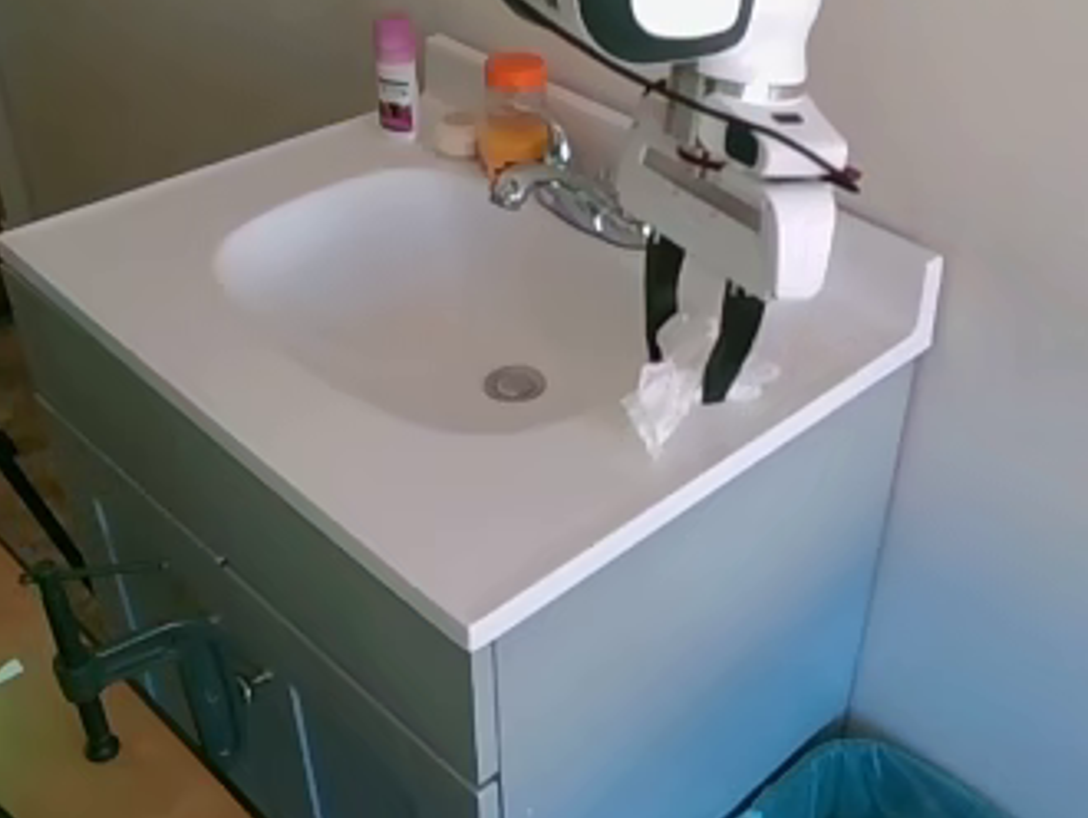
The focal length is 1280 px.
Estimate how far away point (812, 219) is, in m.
0.781
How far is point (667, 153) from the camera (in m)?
0.874
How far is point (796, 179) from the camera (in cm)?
78.0
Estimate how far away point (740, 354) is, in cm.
86.2
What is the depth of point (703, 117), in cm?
79.2
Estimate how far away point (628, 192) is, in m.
0.918
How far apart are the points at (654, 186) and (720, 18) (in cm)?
17.3
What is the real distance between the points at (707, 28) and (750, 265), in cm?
15.0
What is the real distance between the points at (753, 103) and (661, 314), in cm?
19.1
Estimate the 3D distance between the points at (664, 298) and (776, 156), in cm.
18.7
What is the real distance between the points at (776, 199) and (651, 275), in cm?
17.2
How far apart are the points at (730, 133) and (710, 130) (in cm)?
1.6
